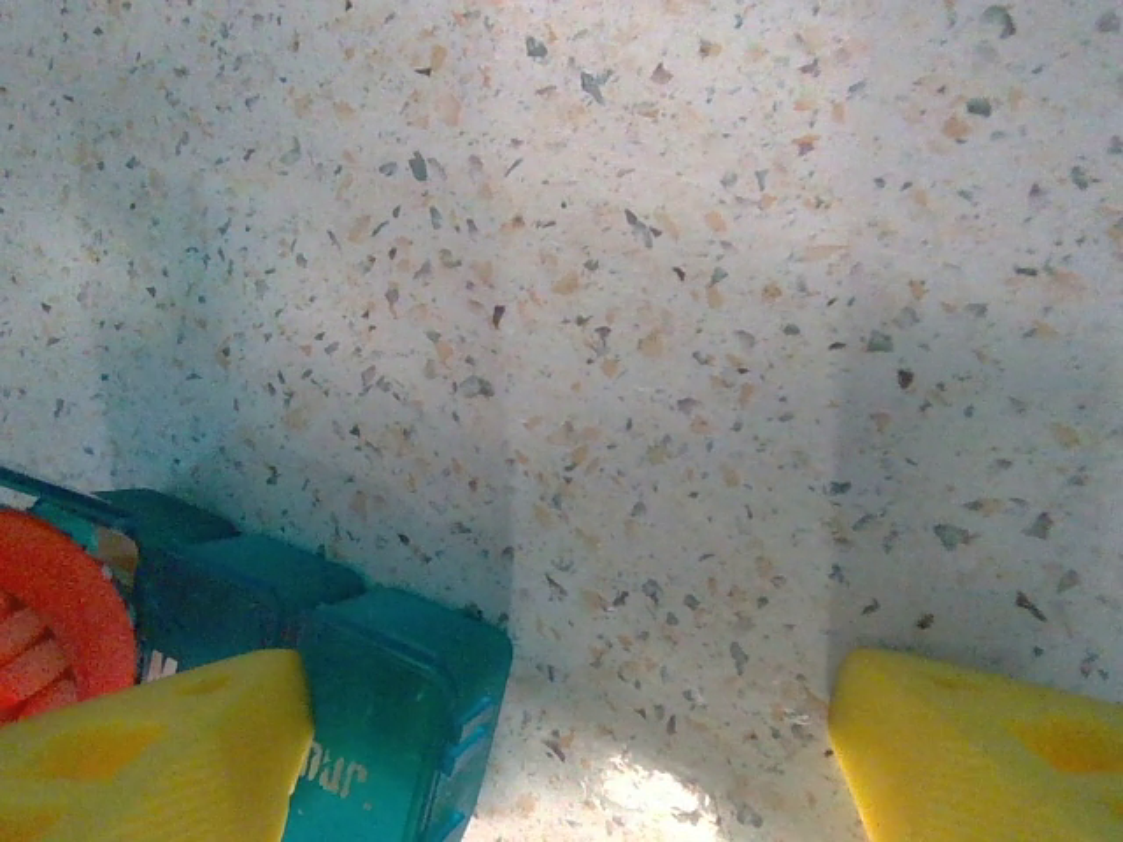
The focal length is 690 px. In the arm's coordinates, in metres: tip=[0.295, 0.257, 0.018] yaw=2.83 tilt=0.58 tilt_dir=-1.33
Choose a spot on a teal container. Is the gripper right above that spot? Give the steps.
Teal container: pixel (378, 700)
Where the gripper would land: (598, 658)
Offset right in the image ≈ -0.025 m
Offset up in the image ≈ -0.002 m
Image right, in the arm's axes = (cos(yaw), sin(yaw)) = (cos(2.83), sin(2.83)) = (-0.952, 0.307)
Image up, in the arm's axes = (-sin(yaw), cos(yaw)) = (-0.307, -0.952)
Move = offset right * image right + offset up * image up = -0.025 * (-0.952, 0.307) + (-0.002) * (-0.307, -0.952) = (0.024, -0.006) m
Goal = tip + move = (0.295, 0.257) + (0.024, -0.006) = (0.319, 0.251) m
Distance to move = sqrt(0.024^2 + (-0.006)^2) = 0.025 m
Lined up (within 0.02 m)? 0.025 >= 0.02, so no
